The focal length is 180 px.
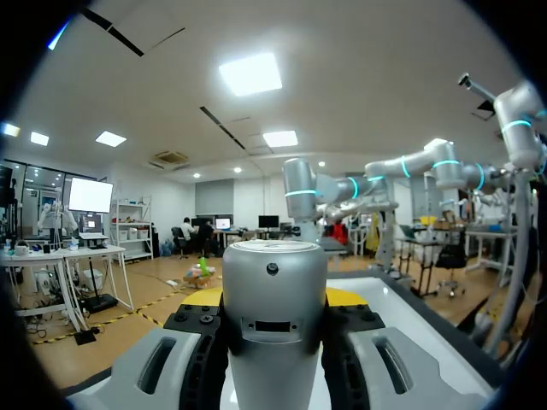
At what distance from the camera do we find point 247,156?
416.5 centimetres

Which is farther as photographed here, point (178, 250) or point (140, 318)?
point (178, 250)

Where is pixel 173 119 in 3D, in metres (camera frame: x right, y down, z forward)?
(-1.624, -1.443, 2.223)

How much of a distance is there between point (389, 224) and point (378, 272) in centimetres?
162.2

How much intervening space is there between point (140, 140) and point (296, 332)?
154.54 inches

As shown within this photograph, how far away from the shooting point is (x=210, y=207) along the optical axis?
17.728 feet

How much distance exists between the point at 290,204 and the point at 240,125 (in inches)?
106.76

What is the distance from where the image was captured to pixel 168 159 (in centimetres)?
376.9

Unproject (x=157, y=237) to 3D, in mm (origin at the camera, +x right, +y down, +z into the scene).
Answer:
(-3407, 756, 4288)

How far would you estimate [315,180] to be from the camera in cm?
58.2

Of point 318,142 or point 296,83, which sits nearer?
point 296,83

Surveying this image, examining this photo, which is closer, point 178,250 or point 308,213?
point 308,213

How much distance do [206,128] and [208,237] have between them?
3.078m

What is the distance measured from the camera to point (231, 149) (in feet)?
12.293

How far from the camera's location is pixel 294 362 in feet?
0.207

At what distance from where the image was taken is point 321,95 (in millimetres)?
2005

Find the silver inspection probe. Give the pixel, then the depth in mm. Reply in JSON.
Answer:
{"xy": [274, 307], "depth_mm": 68}

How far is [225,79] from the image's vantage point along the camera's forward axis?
161.5cm
